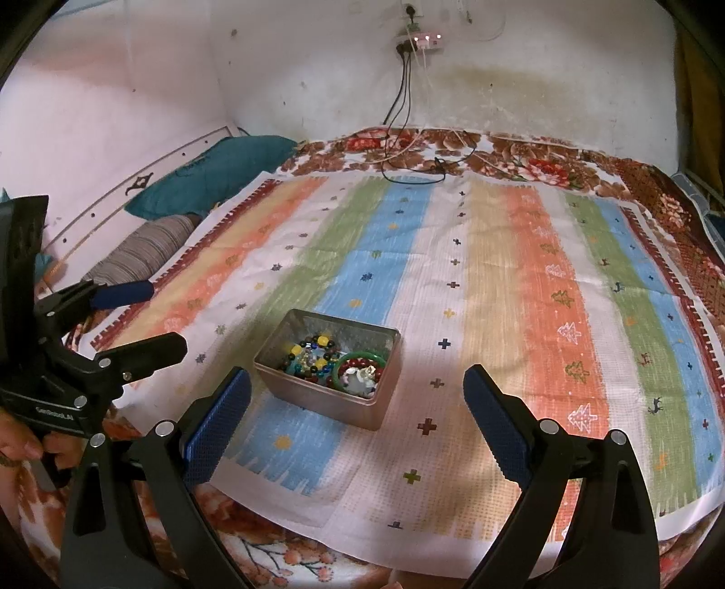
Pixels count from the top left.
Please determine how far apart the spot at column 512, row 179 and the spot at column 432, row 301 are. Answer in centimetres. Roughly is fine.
~57 cm
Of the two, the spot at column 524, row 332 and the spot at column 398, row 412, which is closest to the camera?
The spot at column 398, row 412
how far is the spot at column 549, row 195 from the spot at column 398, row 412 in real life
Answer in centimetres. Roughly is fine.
~69 cm
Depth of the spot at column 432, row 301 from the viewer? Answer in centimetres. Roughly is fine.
~39 cm
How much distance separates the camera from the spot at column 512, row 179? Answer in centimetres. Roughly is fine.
~68 cm
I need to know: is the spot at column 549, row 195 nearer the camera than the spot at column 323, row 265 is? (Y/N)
N
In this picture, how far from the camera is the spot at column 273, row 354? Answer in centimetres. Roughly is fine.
~31 cm
